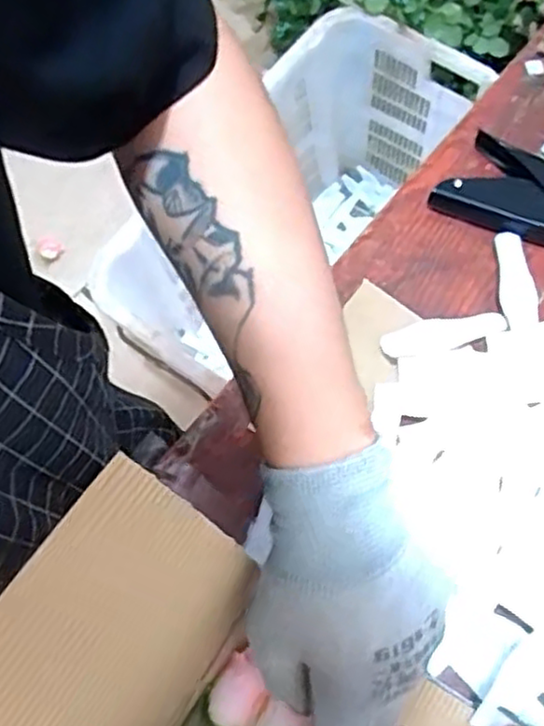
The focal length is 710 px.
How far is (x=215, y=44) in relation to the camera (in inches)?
12.03

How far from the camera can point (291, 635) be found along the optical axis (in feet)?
0.949

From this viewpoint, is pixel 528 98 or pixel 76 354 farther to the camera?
pixel 528 98

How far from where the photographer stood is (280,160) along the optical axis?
325 mm

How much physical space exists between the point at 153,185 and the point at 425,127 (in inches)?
46.37

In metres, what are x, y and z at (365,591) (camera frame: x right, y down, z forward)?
(0.039, 0.094, 0.283)

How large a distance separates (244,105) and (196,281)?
3.06 inches

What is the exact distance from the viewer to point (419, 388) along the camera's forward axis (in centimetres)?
48.4

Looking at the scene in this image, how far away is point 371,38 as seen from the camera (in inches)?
51.14

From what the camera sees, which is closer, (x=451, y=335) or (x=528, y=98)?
(x=451, y=335)

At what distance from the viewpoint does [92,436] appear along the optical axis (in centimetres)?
30.8

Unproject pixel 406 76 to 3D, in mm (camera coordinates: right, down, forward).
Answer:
(250, -517, 1316)

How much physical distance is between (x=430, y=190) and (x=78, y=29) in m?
0.381

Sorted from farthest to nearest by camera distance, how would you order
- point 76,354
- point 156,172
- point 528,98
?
point 528,98, point 156,172, point 76,354

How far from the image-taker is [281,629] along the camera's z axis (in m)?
0.292

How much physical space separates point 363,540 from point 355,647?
43mm

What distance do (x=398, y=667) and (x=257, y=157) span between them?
8.89 inches

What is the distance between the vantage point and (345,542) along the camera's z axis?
0.933ft

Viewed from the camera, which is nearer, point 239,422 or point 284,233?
point 284,233

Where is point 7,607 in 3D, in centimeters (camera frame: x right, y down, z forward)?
(-8.3, 7.8, 23.2)

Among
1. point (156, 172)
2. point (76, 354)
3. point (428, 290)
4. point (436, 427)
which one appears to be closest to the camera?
point (76, 354)

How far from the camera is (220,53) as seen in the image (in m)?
0.309

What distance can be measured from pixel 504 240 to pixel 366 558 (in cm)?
33.1
